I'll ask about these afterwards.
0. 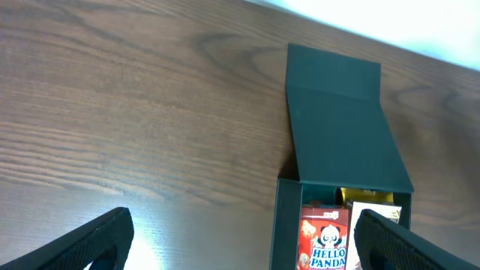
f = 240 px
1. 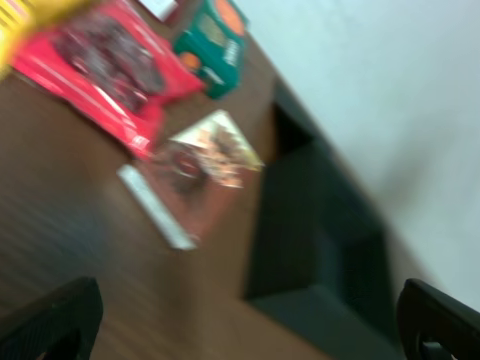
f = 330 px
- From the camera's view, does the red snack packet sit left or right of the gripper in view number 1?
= left
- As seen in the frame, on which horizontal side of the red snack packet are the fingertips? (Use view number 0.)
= left
